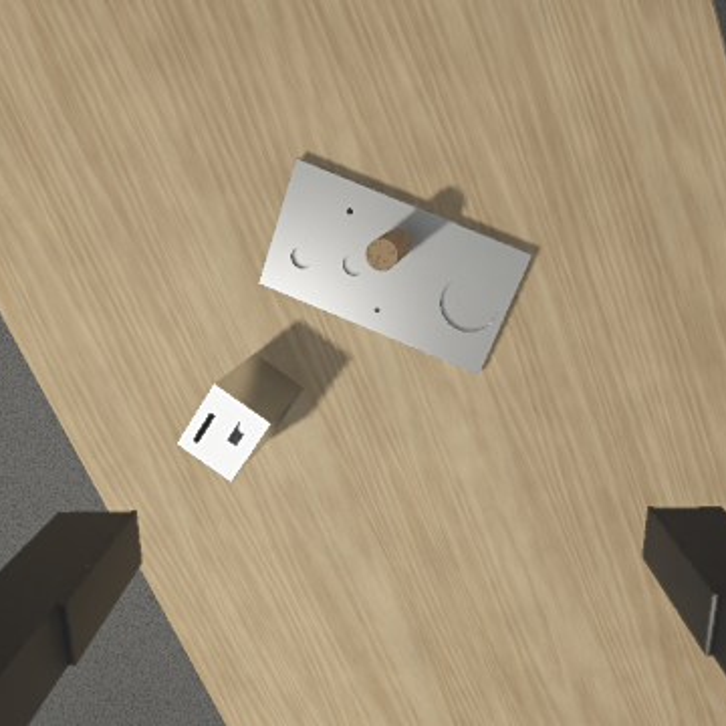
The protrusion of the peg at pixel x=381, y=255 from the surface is 2.1 in.
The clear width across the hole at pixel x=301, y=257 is 0.7 in.
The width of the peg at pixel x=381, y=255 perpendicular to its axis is 0.9 in.
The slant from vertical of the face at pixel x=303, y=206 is 90 deg.
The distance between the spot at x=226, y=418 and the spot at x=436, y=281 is 7.3 in.
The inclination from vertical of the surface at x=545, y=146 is 90 deg.
